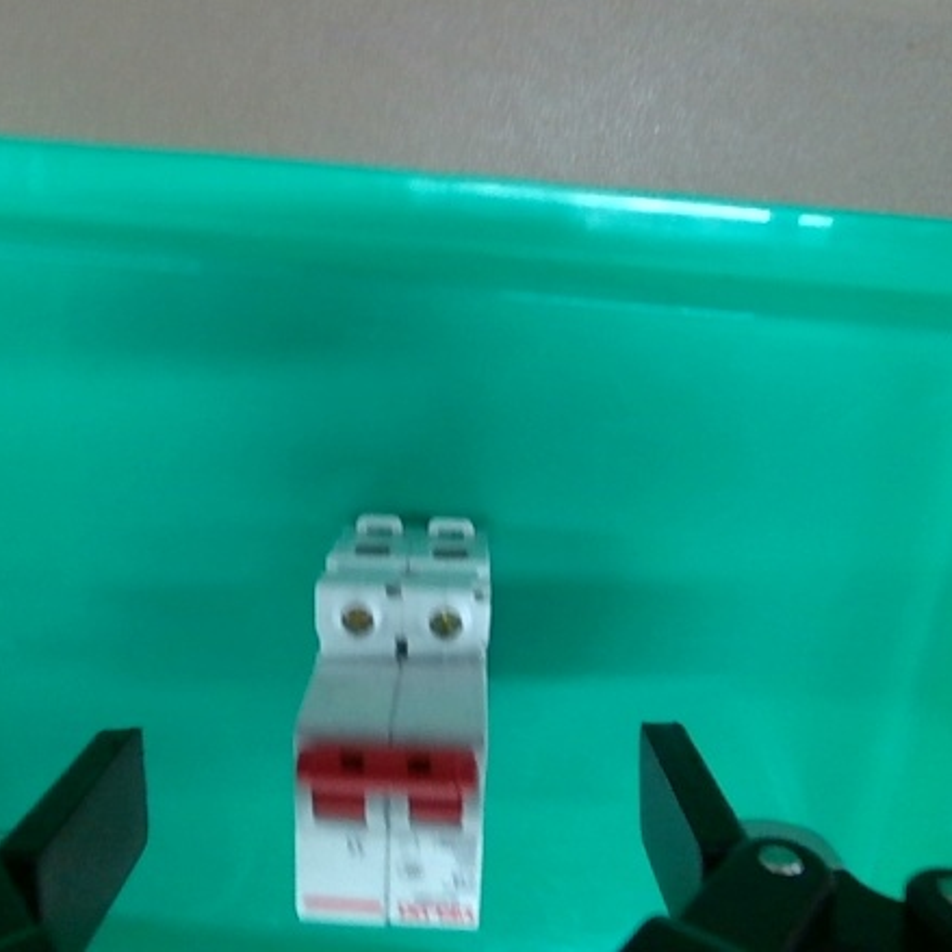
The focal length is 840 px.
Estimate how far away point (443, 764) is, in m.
0.153
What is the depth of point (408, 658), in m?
0.178
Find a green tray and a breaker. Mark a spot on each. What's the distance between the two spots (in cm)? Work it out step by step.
Green tray: pixel (796, 465), depth ≈ 20.0 cm
Breaker: pixel (391, 718), depth ≈ 15.9 cm
Offset across the image ≈ 10.5 cm
Depth offset = 20.0 − 15.9 = 4.1 cm
Distance = √(offset across the image² + depth offset²) = √(10.5² + 4.1²) = 11.3 cm
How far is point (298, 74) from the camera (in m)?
0.180
